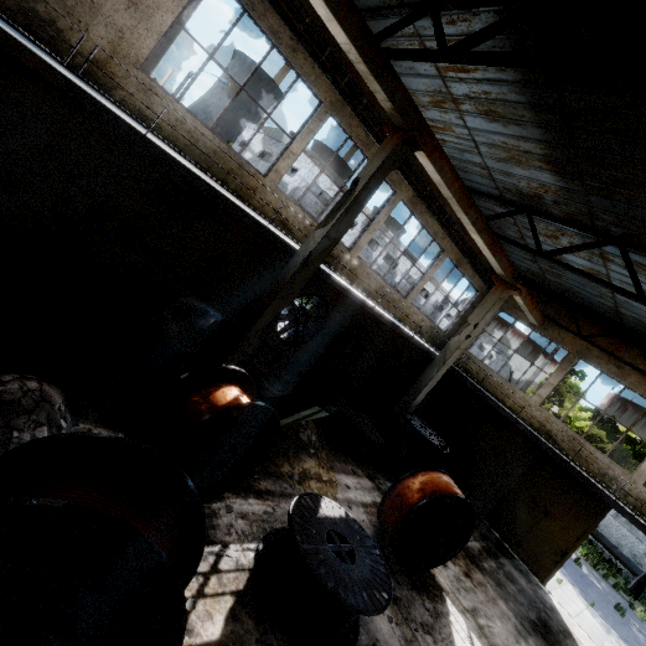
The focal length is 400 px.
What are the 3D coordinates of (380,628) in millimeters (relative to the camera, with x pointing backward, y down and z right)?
(-7112, 5172, 1010)

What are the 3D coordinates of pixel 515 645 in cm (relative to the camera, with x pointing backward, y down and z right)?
(-962, 754, 457)

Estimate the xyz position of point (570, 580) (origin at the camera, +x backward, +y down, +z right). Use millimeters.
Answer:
(-18841, 12048, 11734)

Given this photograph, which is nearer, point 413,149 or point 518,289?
point 413,149

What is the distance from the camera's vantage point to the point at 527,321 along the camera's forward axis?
1767 centimetres

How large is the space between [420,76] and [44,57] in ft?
26.5

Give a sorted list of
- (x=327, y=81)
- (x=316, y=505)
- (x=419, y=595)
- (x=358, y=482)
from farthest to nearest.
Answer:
(x=358, y=482) → (x=327, y=81) → (x=419, y=595) → (x=316, y=505)

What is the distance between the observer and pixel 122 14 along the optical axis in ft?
25.4

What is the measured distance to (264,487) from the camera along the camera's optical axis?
827cm

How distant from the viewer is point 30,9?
718 centimetres

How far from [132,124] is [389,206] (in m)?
8.74

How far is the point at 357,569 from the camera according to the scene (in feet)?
21.1

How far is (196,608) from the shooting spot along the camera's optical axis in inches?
208

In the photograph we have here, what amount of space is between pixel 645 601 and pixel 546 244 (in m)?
25.9

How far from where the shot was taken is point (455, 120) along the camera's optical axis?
1046 cm

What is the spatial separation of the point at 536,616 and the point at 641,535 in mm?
26995

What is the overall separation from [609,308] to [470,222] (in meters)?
7.92

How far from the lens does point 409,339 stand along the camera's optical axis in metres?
14.0

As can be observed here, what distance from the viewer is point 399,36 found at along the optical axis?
8890 millimetres

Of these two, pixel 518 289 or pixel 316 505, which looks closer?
pixel 316 505

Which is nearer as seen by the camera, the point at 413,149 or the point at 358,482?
the point at 413,149

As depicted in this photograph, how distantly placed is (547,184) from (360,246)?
19.9 ft

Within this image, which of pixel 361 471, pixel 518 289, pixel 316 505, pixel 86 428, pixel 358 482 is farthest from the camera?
pixel 518 289
